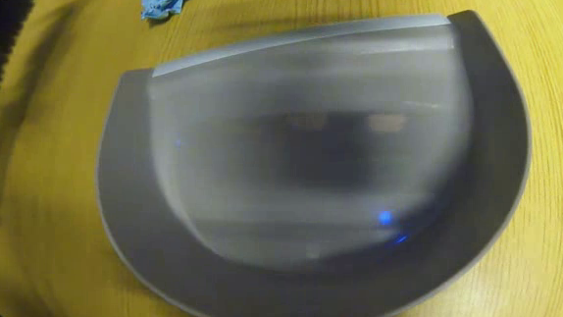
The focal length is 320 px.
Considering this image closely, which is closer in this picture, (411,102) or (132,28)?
(411,102)

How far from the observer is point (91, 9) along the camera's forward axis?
24.5 cm

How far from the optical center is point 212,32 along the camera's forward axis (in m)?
0.186

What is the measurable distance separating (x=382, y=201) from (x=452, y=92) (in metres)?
0.071

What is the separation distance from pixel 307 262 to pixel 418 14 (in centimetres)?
16.3

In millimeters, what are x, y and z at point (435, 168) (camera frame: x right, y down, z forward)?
(70, 5, 130)

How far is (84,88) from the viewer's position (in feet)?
0.681

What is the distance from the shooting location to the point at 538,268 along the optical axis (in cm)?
9.8

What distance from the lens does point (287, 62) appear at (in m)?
0.158

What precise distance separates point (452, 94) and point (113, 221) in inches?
6.89

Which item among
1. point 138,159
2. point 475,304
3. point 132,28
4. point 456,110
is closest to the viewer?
point 475,304

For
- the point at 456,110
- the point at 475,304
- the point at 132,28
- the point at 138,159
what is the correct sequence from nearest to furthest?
1. the point at 475,304
2. the point at 456,110
3. the point at 138,159
4. the point at 132,28

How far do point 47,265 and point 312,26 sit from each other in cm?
26.5

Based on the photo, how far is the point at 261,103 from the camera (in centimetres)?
15.8

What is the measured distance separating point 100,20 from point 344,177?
0.271 meters

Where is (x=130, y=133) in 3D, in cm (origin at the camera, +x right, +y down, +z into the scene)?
(-8.3, -1.6, 15.9)

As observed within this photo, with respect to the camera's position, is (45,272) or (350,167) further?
(45,272)

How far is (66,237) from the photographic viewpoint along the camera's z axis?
175 millimetres

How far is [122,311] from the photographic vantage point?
5.86 inches

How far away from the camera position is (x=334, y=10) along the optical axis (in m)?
0.167

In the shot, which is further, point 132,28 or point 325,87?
point 132,28

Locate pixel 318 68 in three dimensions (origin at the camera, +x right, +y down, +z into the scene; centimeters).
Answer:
(1.9, -5.2, 15.4)

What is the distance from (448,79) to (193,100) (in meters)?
0.136
